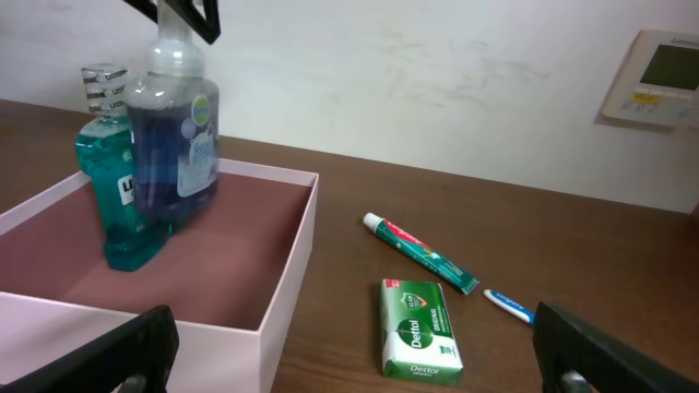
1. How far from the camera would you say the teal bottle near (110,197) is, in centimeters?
Somewhere near 28.2 centimeters.
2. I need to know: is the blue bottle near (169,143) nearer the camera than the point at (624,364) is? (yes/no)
No.
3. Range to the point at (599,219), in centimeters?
Estimated at 54.9 centimeters.
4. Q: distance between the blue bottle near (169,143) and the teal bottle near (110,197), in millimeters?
Approximately 77 millimeters.
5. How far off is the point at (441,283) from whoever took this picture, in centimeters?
The camera is 36.9 centimeters from the point at (441,283).
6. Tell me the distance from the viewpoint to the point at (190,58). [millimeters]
About 251 millimeters from the camera.
